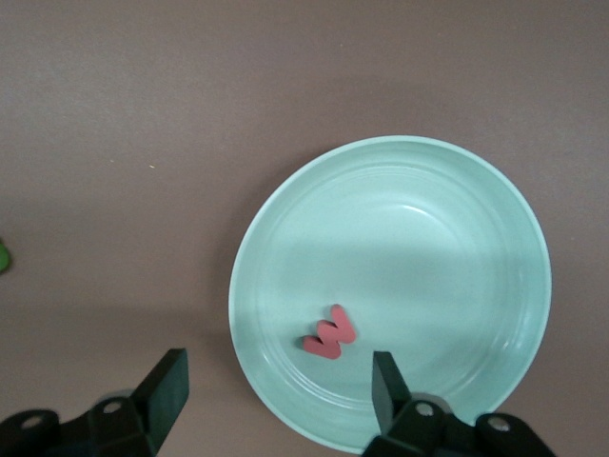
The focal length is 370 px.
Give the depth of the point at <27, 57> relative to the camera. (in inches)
approximately 8.3 in
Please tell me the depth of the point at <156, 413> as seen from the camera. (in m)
approximately 0.120 m
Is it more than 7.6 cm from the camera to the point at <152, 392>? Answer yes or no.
yes
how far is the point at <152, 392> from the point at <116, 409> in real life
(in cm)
approximately 1.3 cm
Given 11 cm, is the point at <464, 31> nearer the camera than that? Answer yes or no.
no
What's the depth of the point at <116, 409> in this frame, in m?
approximately 0.108 m
